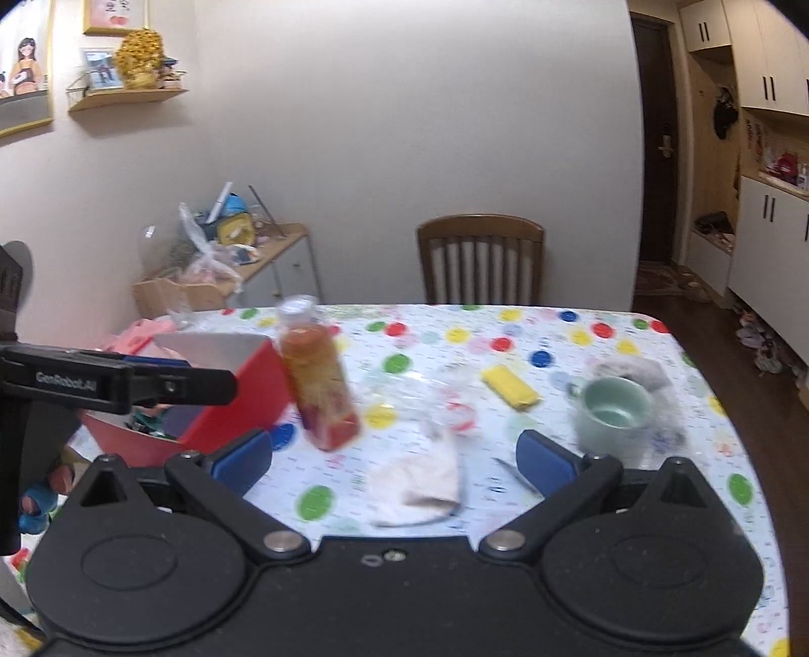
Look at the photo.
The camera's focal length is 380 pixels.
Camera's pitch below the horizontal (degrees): 29
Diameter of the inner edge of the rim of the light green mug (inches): 3.2
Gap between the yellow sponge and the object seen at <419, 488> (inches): 3.8
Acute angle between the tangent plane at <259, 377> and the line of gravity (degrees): 2
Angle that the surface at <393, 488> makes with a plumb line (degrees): 85
